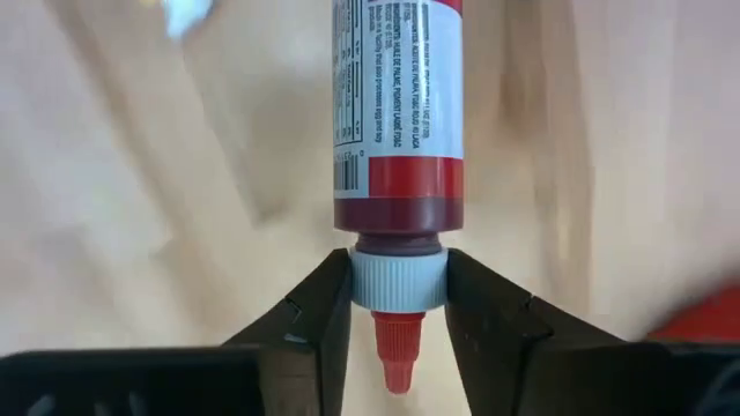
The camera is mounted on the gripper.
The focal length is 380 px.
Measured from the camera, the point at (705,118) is 5.7 in away.
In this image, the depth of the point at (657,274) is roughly 6.8 in.
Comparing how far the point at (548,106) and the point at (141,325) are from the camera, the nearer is the point at (548,106).
